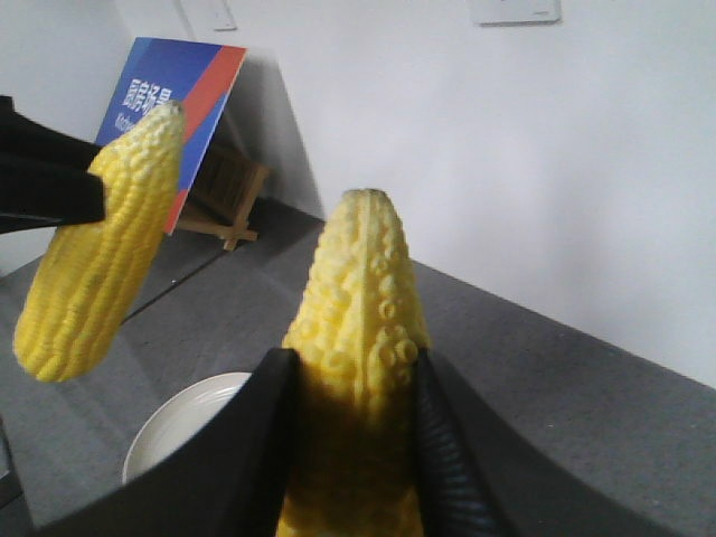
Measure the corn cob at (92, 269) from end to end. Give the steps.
True size ≈ 15.9 cm
Endpoints: (38, 378), (176, 102)
Size in pixels = √((176 - 38)² + (378 - 102)²) = 309 px
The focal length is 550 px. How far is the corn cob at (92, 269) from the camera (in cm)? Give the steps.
Depth = focal length · true size / size in pixels = 550 · 15.9 / 309 = 28.3 cm
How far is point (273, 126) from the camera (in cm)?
97.6
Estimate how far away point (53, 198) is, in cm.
25.0
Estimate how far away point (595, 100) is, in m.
0.473
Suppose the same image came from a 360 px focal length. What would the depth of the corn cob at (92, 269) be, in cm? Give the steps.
Depth = focal length · true size / size in pixels = 360 · 15.9 / 309 = 18.5 cm
